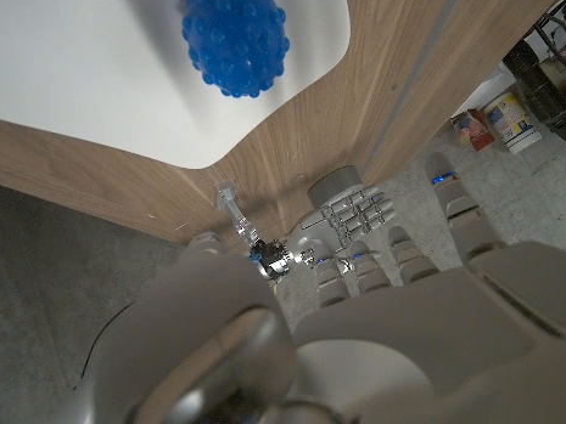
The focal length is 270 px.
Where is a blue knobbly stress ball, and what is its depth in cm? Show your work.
Position in the image: (235, 37)
Endpoints: (188, 41), (289, 41)
Span in pixels = 289 − 188 = 101 px
Physical span ≈ 5.7 cm
Depth = focal length × physical span / span in pixels = 270 × 5.7 / 101 = 15.2 cm
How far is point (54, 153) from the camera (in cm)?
21.9
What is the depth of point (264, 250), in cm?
51.6
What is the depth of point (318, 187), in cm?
64.1
